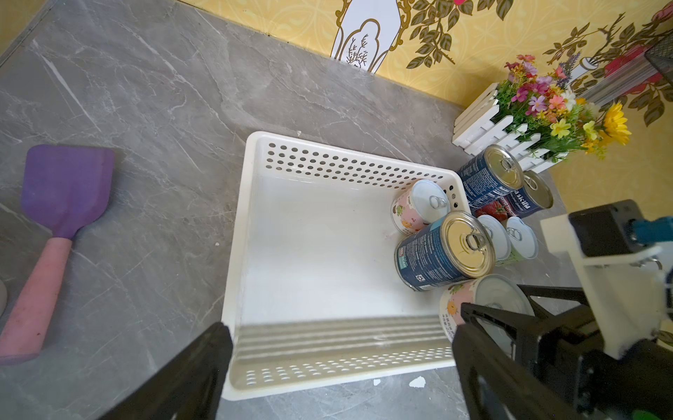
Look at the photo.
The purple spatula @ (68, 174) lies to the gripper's left.
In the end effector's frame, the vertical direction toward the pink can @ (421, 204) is down.
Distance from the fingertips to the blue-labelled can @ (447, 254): 9.4 inches.
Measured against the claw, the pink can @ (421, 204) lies right.
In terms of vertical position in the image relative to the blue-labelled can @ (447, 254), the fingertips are further down.
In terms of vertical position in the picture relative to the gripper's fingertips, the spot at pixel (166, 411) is further down.
